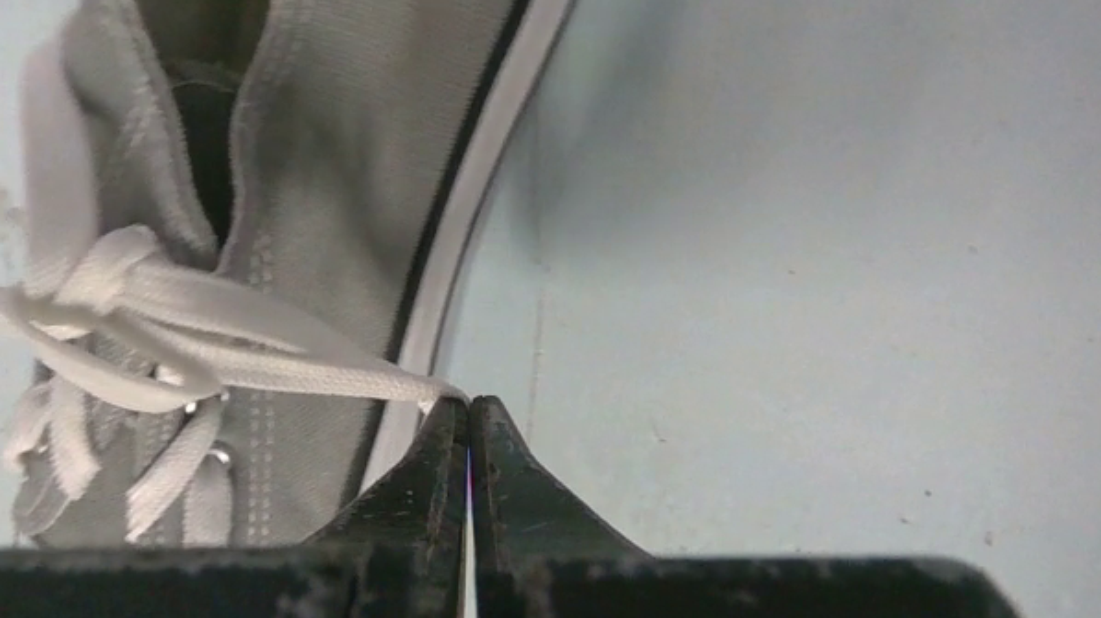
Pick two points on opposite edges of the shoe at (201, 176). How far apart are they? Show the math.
True size: about 7.6 cm
Opposite edges: (24, 125), (462, 253)
Size in pixels = sqrt((462 - 24)^2 + (253 - 125)^2) = 456 px
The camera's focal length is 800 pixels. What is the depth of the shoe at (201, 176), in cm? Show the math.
Distance = focal length * true size / size in pixels = 800 * 7.6 / 456 = 13.3 cm
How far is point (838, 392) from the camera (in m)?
0.149
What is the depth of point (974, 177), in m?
0.130
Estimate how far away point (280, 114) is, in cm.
13.1
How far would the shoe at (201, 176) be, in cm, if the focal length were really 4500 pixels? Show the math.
Distance = focal length * true size / size in pixels = 4500 * 7.6 / 456 = 75.0 cm
